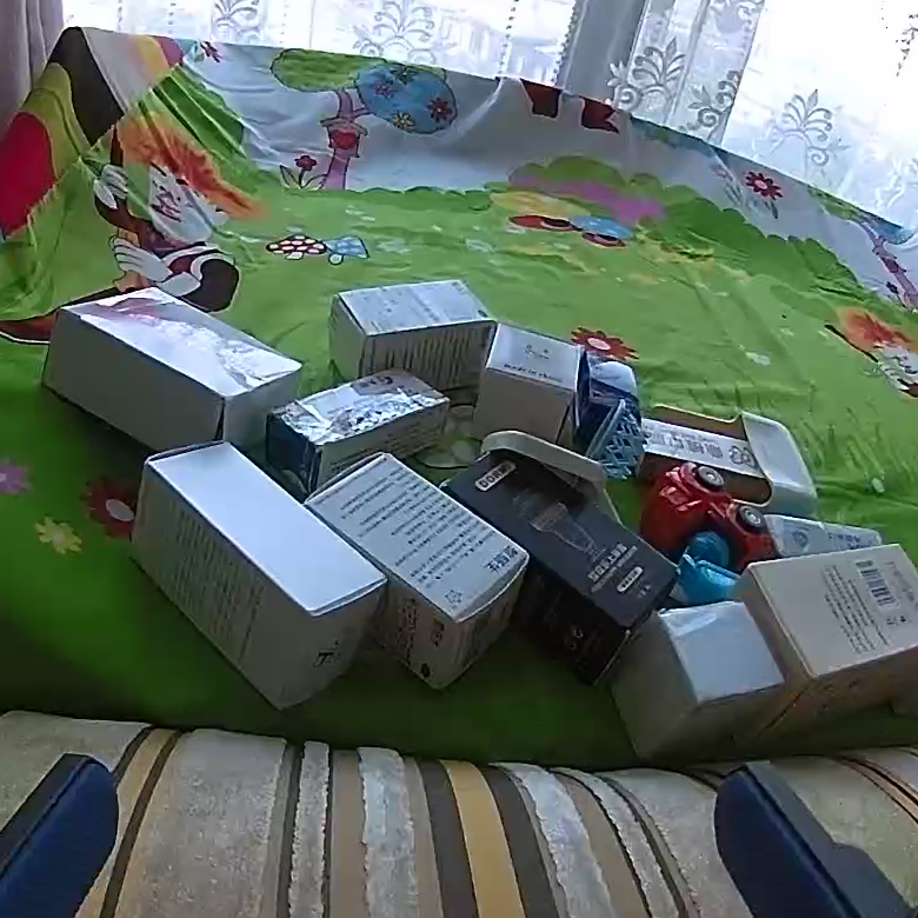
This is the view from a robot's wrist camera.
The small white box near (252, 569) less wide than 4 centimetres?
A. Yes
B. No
B
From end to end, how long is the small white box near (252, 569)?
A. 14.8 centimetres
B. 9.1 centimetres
B
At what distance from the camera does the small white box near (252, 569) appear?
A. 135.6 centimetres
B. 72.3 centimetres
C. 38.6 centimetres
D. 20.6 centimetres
D
